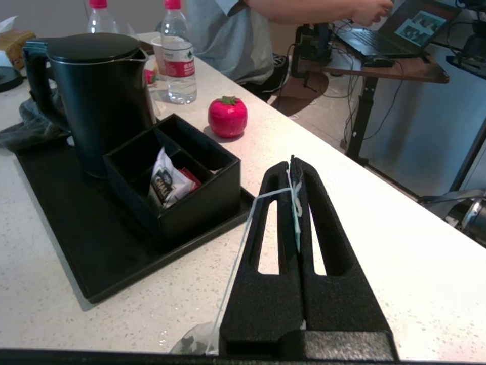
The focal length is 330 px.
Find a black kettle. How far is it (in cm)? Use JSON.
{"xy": [96, 60], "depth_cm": 40.9}
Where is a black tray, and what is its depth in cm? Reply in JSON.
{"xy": [114, 254], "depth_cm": 39.6}
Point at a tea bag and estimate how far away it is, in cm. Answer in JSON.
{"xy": [171, 185], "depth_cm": 39.3}
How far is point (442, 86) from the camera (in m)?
1.412
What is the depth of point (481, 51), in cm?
106.1
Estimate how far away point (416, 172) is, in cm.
164.9
